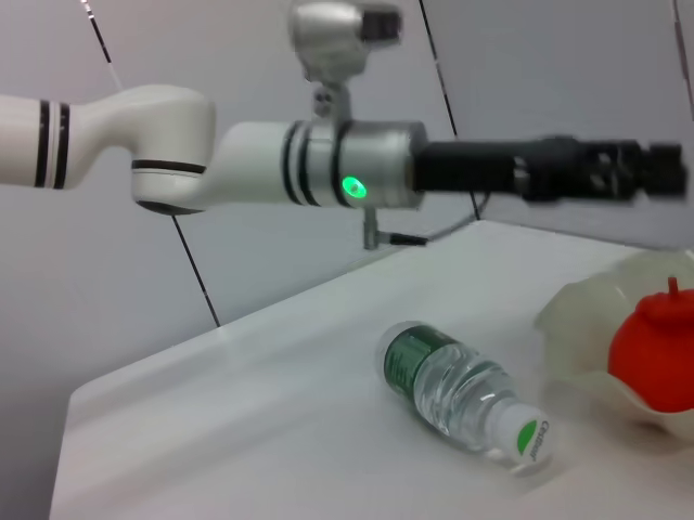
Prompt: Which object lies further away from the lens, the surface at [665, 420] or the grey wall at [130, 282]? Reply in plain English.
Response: The farther one is the grey wall at [130, 282].

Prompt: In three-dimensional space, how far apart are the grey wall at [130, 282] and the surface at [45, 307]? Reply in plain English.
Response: It comes to 0.103 m.

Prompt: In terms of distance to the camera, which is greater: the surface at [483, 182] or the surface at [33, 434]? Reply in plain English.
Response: Farther: the surface at [33, 434]

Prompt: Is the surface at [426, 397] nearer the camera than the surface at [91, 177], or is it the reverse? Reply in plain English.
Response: That would be the surface at [426, 397].

